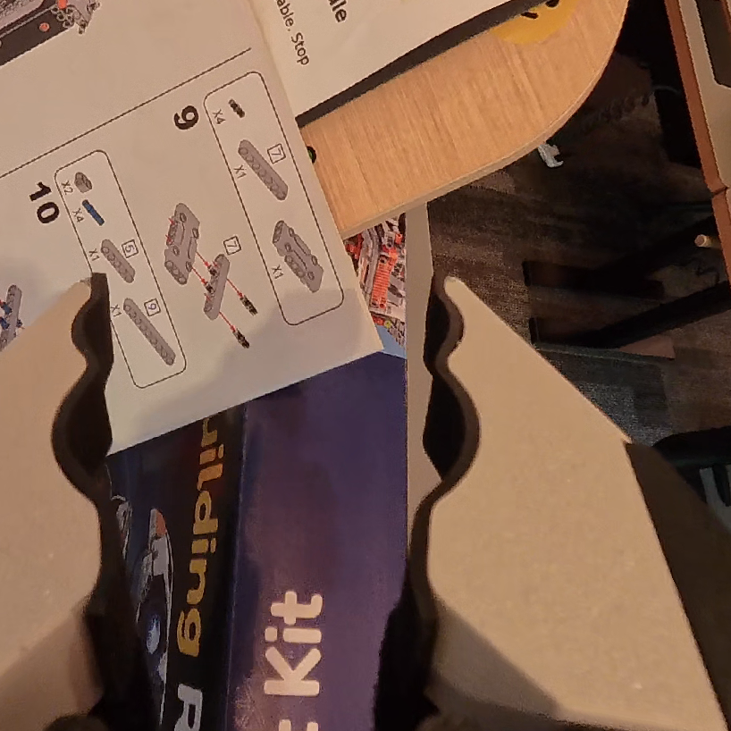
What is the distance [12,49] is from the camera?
21.0 centimetres

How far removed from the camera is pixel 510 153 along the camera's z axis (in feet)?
0.635

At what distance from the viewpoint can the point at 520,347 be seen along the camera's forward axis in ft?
0.373

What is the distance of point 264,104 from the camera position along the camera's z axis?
7.85 inches

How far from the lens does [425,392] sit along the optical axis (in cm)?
53.0

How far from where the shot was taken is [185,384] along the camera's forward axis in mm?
208

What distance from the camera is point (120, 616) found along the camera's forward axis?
0.251 feet

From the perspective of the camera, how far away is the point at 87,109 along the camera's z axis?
20.8cm

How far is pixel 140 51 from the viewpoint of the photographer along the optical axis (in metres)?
0.204
